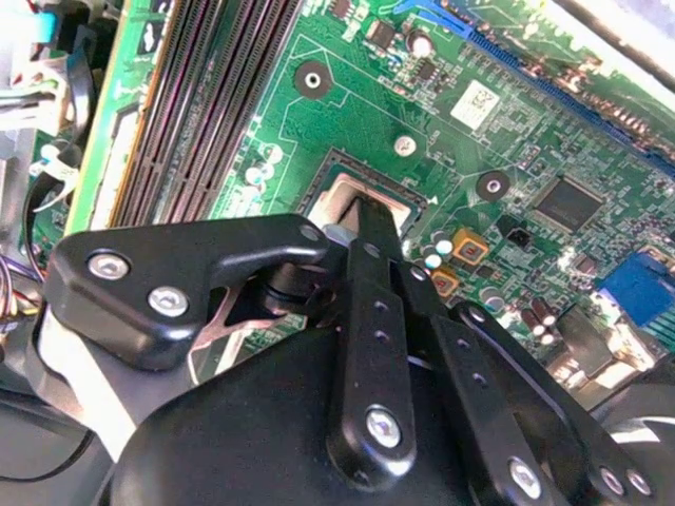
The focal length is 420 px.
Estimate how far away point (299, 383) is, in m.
0.073
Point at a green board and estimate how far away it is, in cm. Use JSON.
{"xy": [375, 102], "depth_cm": 14.2}
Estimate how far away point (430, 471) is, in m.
0.068
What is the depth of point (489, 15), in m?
0.090
